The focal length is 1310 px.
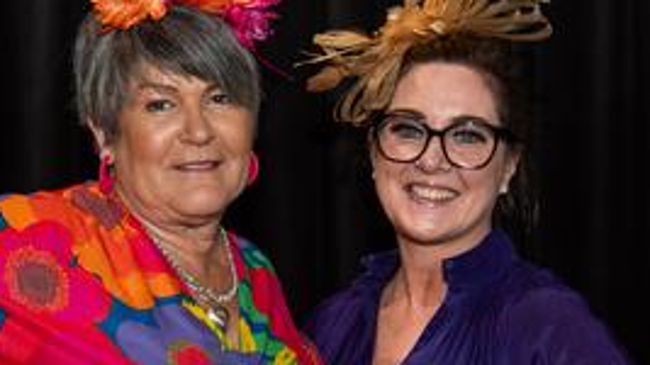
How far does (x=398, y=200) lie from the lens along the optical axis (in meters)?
1.86

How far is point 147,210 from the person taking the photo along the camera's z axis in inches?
71.2

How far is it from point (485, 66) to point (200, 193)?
17.3 inches

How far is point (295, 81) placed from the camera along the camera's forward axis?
2.63m

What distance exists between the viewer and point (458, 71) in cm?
185

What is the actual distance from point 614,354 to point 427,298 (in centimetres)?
33

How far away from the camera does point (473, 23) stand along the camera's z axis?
184cm

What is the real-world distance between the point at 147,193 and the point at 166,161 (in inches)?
2.0

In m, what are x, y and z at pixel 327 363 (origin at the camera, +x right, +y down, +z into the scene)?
(0.00, 0.27, 1.94)

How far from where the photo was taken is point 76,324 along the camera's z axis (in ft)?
5.31

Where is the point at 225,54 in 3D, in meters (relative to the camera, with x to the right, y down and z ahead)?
(-0.14, -0.17, 1.80)

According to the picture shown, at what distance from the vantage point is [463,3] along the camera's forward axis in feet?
6.02

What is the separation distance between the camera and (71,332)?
5.29 ft

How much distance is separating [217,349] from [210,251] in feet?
0.76

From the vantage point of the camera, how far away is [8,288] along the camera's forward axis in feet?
5.27

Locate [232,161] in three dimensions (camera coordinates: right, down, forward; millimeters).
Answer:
(-129, -29, 1827)
